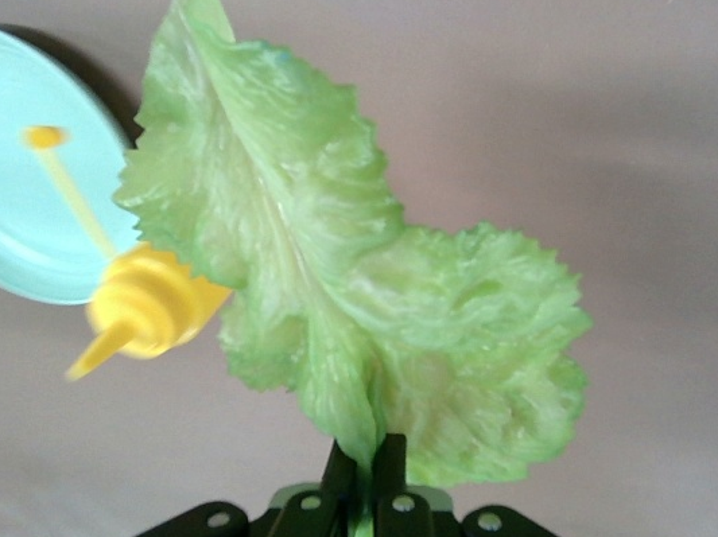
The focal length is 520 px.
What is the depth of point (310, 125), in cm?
12.4
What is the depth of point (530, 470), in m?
0.426
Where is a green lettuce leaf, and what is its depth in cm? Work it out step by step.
Position in the image: (420, 333)
Edge pixels: (142, 107), (561, 450)
Size in the image = √((561 - 142)² + (450 - 107)²) = 541 px
Physical size ≈ 15.6 cm
Distance from the camera = focal length · physical size / size in the image = 520 · 15.6 / 541 = 15.0 cm
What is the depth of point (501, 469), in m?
0.165
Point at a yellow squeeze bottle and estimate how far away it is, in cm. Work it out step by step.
Position in the image: (148, 307)
Edge pixels: (91, 297), (171, 347)
Size in the image = √((171 - 91)² + (347 - 297)²) = 94 px
Physical size ≈ 3.9 cm
Distance from the camera = focal length · physical size / size in the image = 520 · 3.9 / 94 = 21.6 cm
